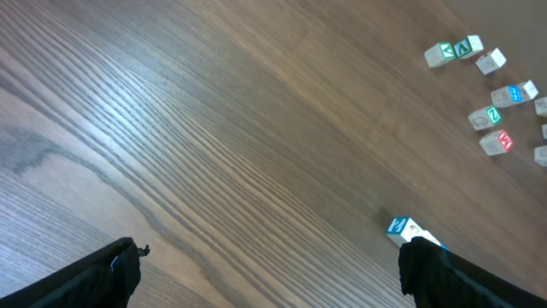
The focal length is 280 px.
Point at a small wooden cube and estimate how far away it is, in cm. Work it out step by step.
Position in the image: (497, 142)
Opposite edges: (491, 133), (502, 153)
Apparent size = √((502 − 491)² + (153 − 133)²) = 23 px
Actual size ≈ 3.8 cm
Distance from the camera = focal length × actual size / apparent size = 280 × 3.8 / 23 = 46.3 cm
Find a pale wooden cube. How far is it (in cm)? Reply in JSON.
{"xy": [489, 63], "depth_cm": 51.5}
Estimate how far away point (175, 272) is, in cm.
29.2
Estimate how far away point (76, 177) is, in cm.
28.1
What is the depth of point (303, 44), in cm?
40.9
